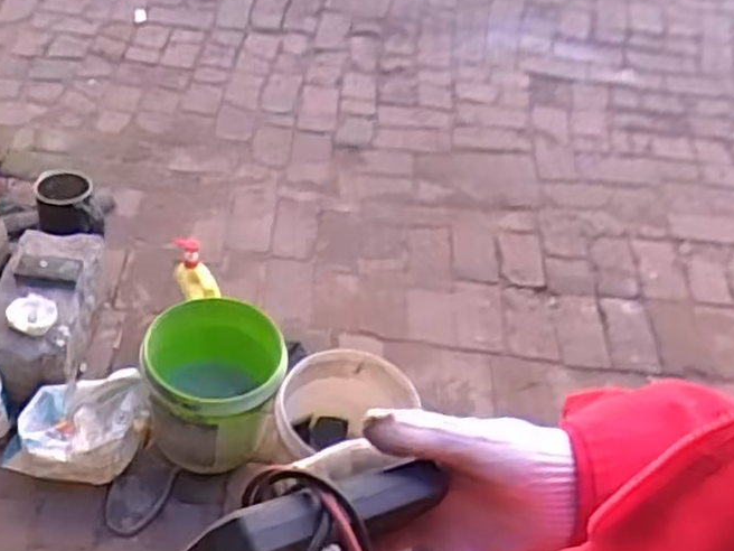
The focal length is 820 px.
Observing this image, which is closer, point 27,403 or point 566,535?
point 566,535

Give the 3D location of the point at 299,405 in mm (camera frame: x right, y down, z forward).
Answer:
(-130, 247, 1536)

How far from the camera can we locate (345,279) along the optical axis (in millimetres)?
1994

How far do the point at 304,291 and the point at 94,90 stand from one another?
30.53 inches

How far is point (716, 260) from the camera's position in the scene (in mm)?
2449

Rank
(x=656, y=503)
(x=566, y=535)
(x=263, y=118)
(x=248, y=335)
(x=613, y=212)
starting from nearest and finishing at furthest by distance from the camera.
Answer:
(x=656, y=503)
(x=566, y=535)
(x=248, y=335)
(x=263, y=118)
(x=613, y=212)

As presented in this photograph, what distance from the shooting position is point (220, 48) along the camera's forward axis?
243.4 centimetres

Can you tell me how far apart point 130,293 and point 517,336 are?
0.916 meters

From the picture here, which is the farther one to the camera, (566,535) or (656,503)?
(566,535)

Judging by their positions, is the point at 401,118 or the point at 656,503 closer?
the point at 656,503

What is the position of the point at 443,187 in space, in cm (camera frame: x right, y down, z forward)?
(20.6, -24.3, 241.1)

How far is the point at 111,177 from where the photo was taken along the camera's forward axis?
1.899 metres

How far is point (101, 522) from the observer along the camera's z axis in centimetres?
139.5

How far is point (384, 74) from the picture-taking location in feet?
9.232

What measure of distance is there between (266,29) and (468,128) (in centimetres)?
70.8

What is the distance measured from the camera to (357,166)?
7.772 ft

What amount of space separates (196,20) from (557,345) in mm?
1379

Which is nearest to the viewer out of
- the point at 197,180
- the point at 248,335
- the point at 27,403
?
the point at 27,403

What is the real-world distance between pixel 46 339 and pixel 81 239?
0.289 metres

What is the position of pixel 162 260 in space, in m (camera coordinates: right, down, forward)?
(-0.463, -0.035, 1.820)

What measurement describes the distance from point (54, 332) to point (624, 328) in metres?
1.350

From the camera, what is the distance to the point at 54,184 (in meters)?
1.727

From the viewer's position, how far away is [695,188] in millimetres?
2787
